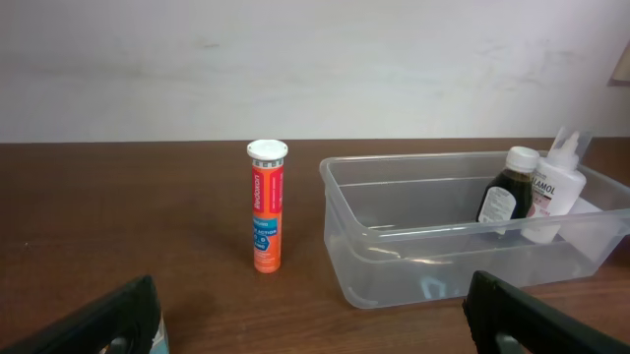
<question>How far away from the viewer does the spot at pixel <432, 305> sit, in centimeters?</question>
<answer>Looks like 30.8 cm.</answer>
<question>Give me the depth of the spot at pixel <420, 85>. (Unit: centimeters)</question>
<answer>That's 64.4 cm.</answer>
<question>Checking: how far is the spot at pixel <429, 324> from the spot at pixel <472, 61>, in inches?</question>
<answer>Roughly 21.7 in.</answer>
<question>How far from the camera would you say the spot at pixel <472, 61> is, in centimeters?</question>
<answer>Around 64.0 cm.</answer>
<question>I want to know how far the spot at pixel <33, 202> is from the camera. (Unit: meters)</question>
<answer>Around 0.404 m.</answer>
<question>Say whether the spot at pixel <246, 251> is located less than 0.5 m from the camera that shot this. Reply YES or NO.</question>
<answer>YES</answer>
